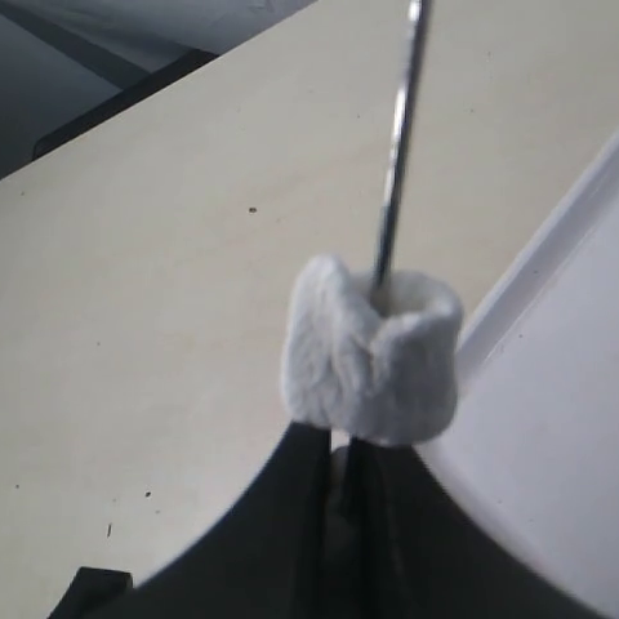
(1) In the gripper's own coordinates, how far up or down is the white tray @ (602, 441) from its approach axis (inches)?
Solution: Go 3.2 inches down.
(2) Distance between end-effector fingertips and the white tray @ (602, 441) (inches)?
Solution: The white tray is 7.1 inches away.
